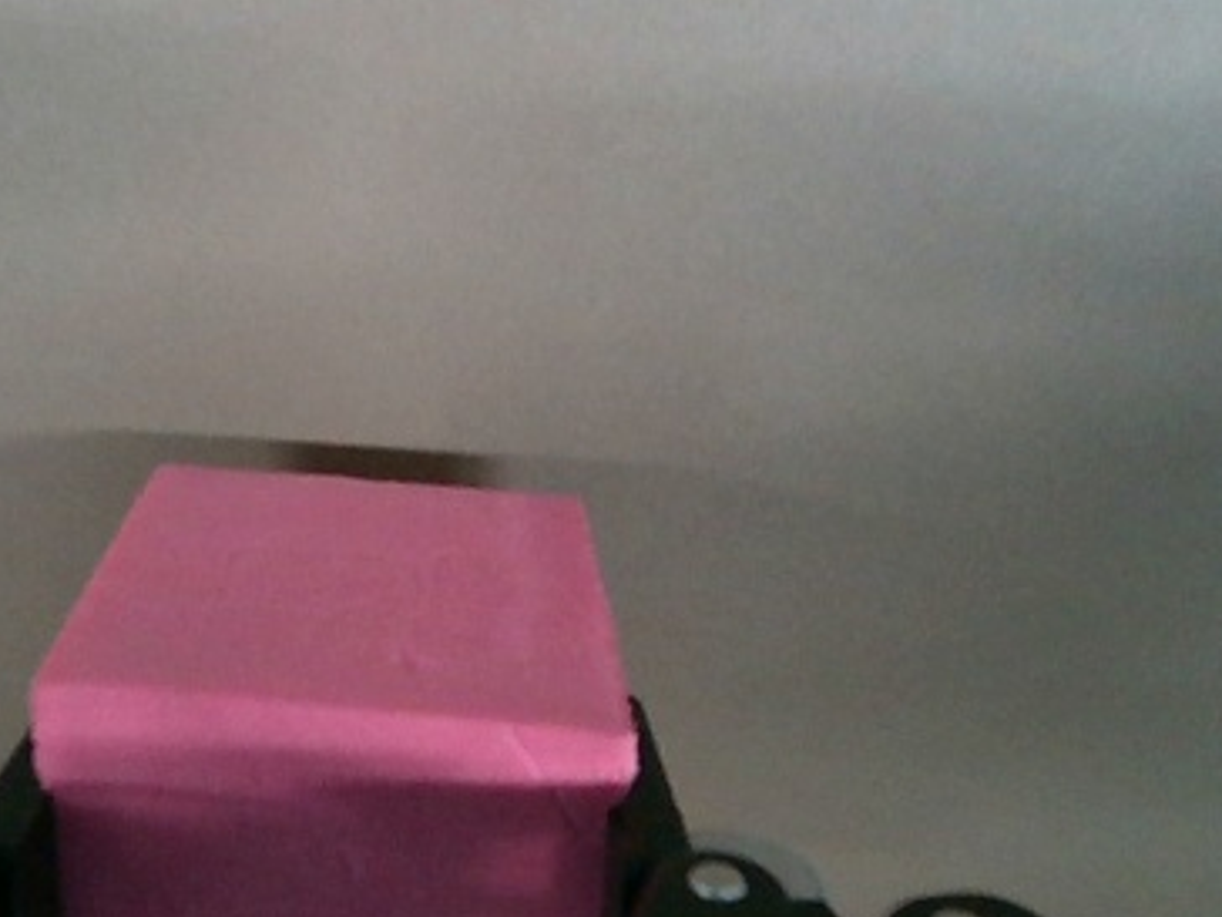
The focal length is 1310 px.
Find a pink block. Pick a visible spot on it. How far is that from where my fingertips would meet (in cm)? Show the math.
Where the fingertips would meet: pixel (345, 798), depth ≈ 16.4 cm
Pink block: pixel (330, 720), depth ≈ 12.7 cm
Ahead = object depth − fingertip depth = 12.7 − 16.4 = -3.7 cm
Right of the fingertips ≈ 0.1 cm
Down from the fingertips ≈ -2.2 cm
Total distance = √(ahead² + right² + down²) = √((-3.7)² + 0.1² + (-2.2)²) = 4.3 cm
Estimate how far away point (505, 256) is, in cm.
19.7
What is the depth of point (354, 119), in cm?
19.0
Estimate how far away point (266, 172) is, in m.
0.192
